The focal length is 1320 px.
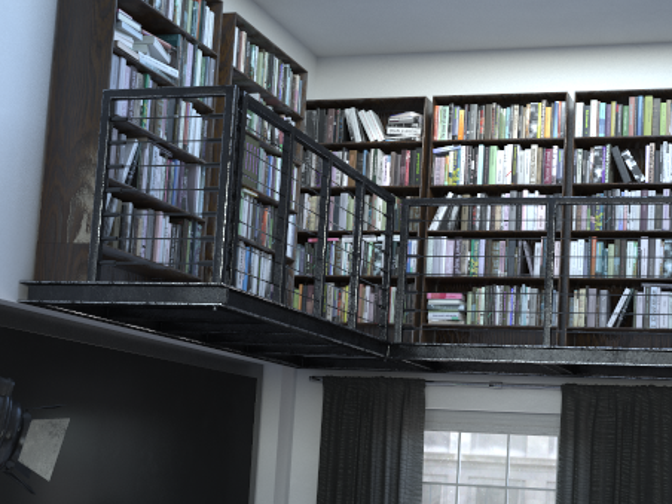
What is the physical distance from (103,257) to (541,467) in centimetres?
333

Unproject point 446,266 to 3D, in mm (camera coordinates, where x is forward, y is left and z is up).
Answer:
(8096, -684, -93)

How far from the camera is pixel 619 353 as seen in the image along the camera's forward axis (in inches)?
275

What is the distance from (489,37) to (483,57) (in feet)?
0.85

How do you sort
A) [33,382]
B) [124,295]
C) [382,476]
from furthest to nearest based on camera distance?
[382,476]
[33,382]
[124,295]

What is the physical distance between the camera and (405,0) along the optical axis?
775 centimetres

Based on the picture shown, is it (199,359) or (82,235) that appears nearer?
(82,235)

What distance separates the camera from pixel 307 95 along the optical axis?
8758 millimetres

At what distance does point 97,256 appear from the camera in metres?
5.60

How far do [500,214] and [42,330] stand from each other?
312cm

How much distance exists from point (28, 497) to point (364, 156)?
11.0 feet

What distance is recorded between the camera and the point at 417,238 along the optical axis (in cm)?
749

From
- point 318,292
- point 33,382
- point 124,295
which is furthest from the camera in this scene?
point 318,292

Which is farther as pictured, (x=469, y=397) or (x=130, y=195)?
(x=469, y=397)

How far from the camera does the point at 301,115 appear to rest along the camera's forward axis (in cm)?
787

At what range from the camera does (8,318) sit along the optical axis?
5806 millimetres

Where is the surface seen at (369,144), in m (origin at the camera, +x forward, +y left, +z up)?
(8.44, -0.22, 0.68)

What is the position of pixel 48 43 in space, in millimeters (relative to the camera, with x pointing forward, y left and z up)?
(5905, 1255, 909)

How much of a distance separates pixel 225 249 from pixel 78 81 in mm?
1088

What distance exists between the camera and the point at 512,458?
8.15 m

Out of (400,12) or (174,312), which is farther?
(400,12)

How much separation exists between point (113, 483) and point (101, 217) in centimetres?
165

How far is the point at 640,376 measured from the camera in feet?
25.4
